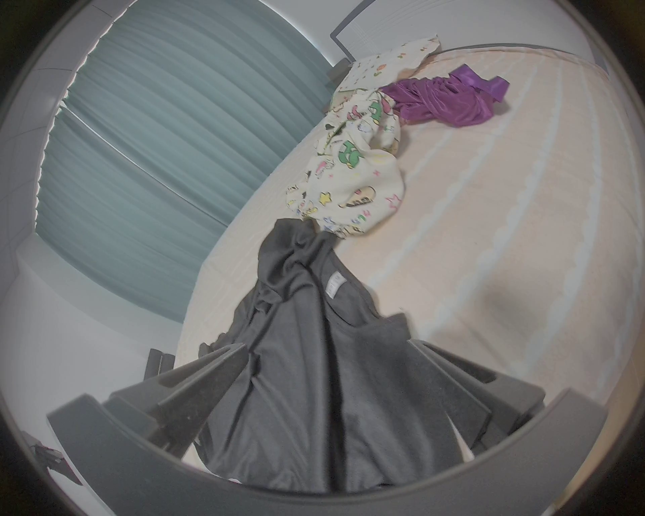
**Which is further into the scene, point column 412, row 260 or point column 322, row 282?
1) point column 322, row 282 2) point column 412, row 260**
1

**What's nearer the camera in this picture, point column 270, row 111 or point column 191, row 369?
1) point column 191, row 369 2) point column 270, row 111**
1

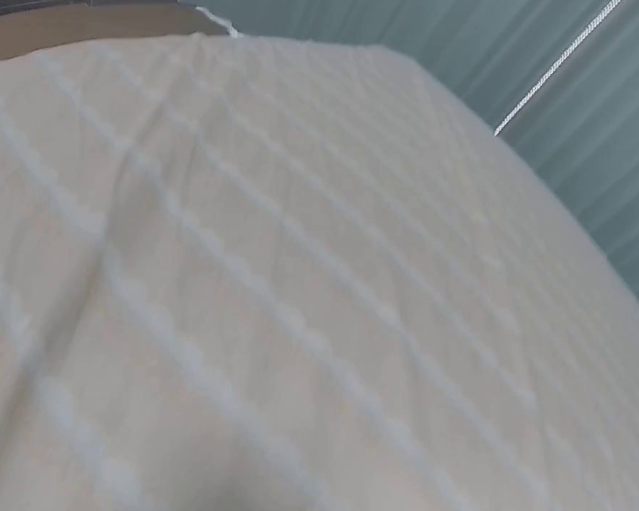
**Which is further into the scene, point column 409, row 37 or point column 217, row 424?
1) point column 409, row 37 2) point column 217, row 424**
1

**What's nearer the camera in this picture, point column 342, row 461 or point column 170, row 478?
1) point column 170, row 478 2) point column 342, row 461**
1

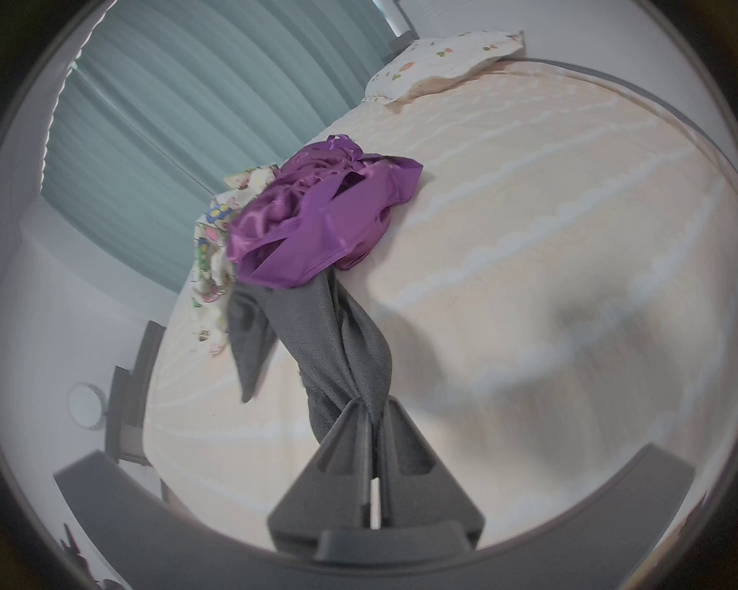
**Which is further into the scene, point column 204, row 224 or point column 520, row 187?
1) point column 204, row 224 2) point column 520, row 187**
1

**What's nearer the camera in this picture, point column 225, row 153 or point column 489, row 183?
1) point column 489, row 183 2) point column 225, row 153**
1

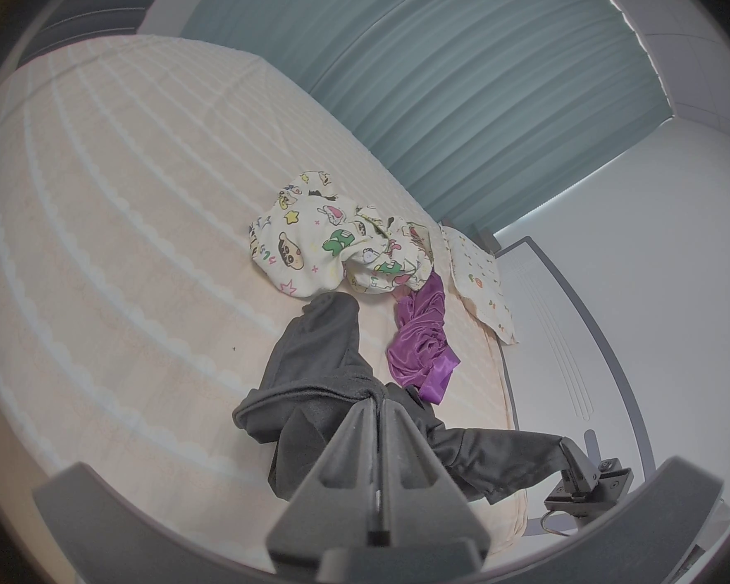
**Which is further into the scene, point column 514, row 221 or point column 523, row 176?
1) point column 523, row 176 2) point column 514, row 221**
2

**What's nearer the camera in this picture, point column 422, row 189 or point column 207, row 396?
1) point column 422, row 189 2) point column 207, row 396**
2

